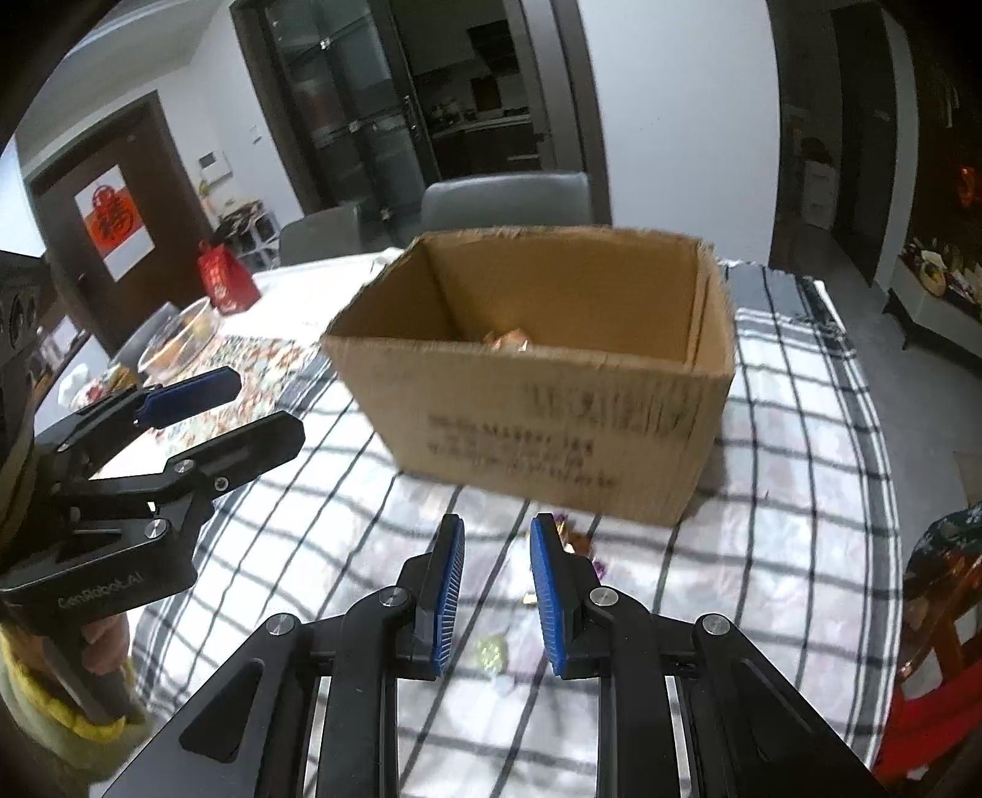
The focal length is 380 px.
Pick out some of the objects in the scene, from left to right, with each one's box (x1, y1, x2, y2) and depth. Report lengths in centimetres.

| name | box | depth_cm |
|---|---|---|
| red gift bag | [198, 241, 261, 315] | 71.3 |
| gray chair | [279, 203, 365, 266] | 78.1 |
| cardboard box | [322, 228, 734, 525] | 15.6 |
| gray chair | [421, 172, 593, 231] | 59.9 |
| green wrapped candy | [477, 634, 508, 676] | 21.0 |

